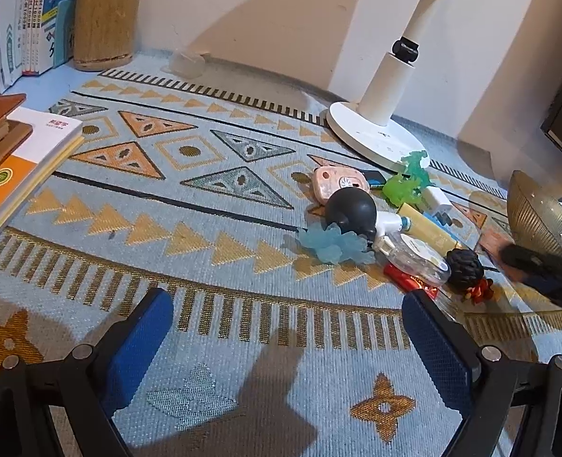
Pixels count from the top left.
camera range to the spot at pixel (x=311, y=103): 15 inches
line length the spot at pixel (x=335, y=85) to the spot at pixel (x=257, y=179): 11 inches
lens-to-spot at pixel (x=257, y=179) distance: 9 inches
